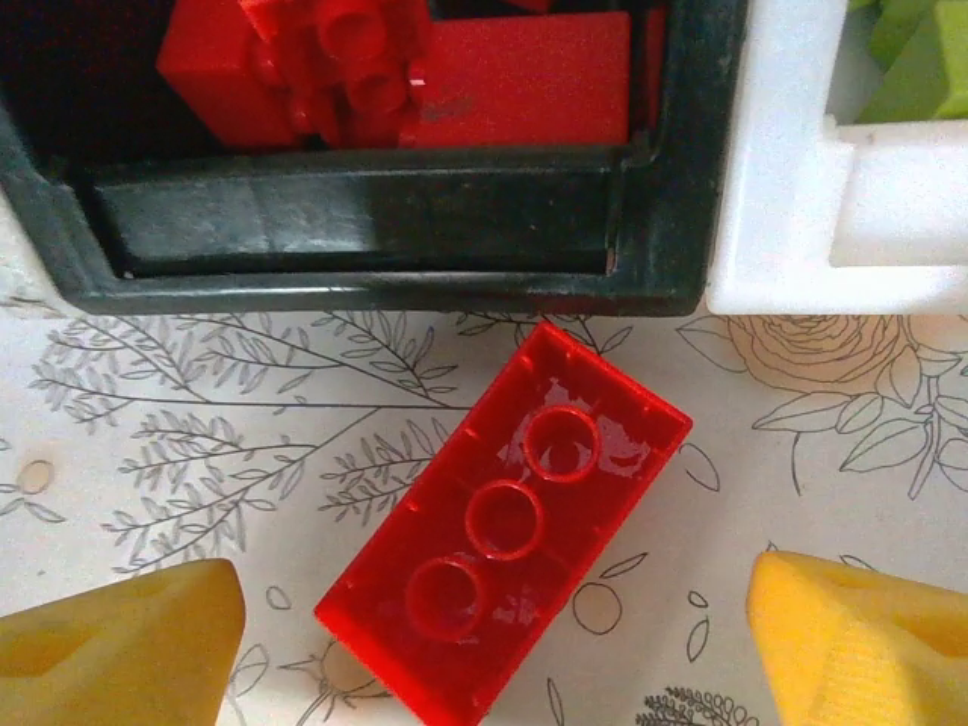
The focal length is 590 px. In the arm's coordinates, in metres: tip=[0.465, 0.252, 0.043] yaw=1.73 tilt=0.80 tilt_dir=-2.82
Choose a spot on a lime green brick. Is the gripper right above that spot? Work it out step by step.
Lime green brick: at (926, 83)
Where the gripper would land: (498, 587)
Offset right in the picture ~ 0.079 m
Offset up in the picture ~ 0.081 m
Picture right, in the arm's axes = (cos(yaw), sin(yaw)) = (cos(1.73), sin(1.73)) = (-0.159, 0.987)
Picture up, in the arm's axes = (-sin(yaw), cos(yaw)) = (-0.987, -0.159)
Move = offset right * picture right + offset up * picture up = 0.079 * (-0.159, 0.987) + 0.081 * (-0.987, -0.159) = (-0.093, 0.065) m
New position = tip + move = (0.465, 0.252) + (-0.093, 0.065) = (0.372, 0.317) m
Length of the move = sqrt((-0.093)**2 + 0.065**2) = 0.113 m
Lined up (within 0.02 m)? 0.113 >= 0.02, so no
